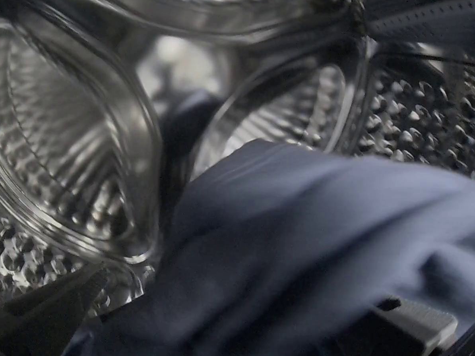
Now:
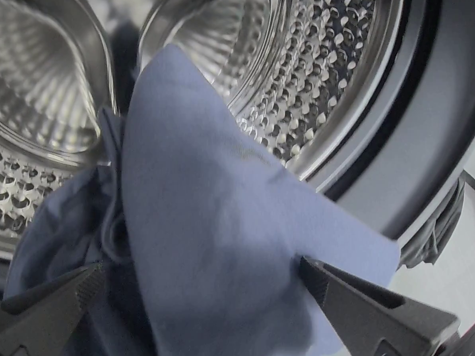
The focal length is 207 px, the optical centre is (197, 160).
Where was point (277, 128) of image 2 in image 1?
hidden
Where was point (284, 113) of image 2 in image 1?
hidden
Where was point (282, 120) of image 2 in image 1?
hidden
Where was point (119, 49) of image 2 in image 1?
[169, 137]
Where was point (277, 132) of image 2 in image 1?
hidden
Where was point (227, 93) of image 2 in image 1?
hidden
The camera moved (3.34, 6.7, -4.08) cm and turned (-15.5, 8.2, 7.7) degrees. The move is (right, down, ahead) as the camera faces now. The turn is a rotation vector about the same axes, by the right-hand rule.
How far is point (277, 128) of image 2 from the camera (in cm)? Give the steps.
Match in image 1: hidden, so can't triangulate
Depth ~ 28.8 cm
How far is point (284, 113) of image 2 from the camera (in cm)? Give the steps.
Match in image 1: hidden, so can't triangulate
Depth ~ 28.5 cm
